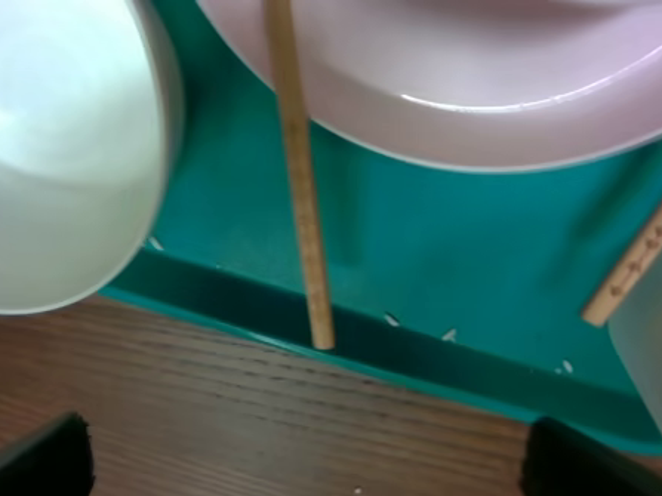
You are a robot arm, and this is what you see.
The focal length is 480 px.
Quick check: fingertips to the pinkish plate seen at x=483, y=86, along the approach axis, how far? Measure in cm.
Looks like 7.9 cm.

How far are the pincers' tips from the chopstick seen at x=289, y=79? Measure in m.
Estimated at 0.089 m.

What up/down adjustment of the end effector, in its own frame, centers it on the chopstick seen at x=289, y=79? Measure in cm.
The gripper's vertical error to the chopstick seen at x=289, y=79, expressed in its own frame, is 6.3 cm up.

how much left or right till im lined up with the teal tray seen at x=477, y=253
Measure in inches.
About 2.3 in to the right, I think.

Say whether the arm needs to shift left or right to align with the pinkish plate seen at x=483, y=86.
Right, that's it.

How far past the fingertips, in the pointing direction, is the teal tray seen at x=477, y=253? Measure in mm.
Approximately 84 mm.

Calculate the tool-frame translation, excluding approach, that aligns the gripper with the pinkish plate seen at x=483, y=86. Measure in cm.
Shift 5.2 cm to the right and 6.0 cm up.

